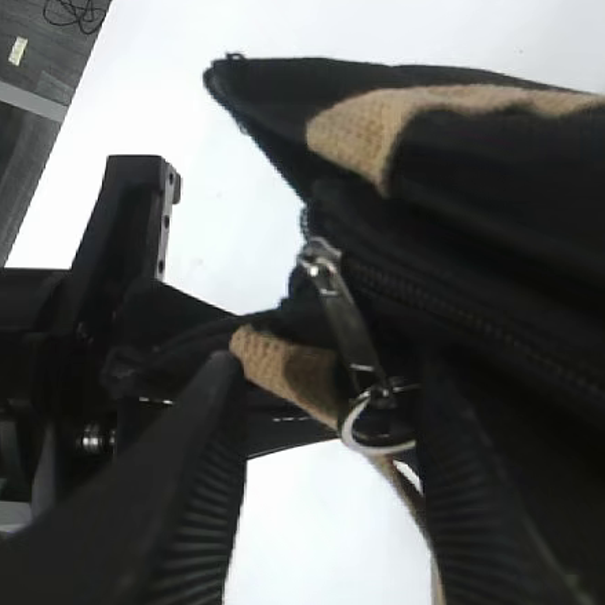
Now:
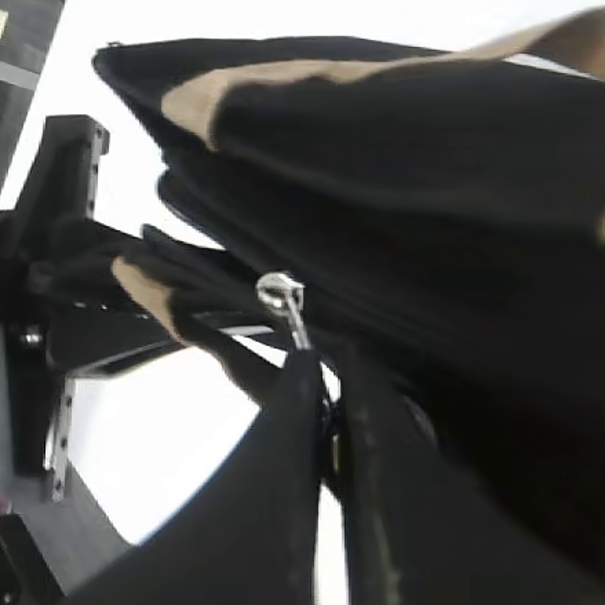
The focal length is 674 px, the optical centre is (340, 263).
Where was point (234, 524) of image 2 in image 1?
on the gripper
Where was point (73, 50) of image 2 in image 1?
[111, 80]
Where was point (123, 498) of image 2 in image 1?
hidden
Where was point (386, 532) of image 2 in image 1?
on the gripper
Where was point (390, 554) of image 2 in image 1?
on the gripper
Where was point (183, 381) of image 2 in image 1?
hidden
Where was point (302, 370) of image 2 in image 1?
on the gripper
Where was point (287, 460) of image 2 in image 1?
on the gripper
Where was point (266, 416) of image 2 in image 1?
on the gripper
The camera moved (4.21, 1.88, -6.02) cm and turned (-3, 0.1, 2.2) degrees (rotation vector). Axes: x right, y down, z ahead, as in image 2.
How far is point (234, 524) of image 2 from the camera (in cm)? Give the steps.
In image 1: it moves with the camera, so can't triangulate
Depth ≈ 6.9 cm
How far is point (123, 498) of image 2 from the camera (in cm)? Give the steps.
In image 1: hidden, so can't triangulate
Depth ≈ 46.0 cm
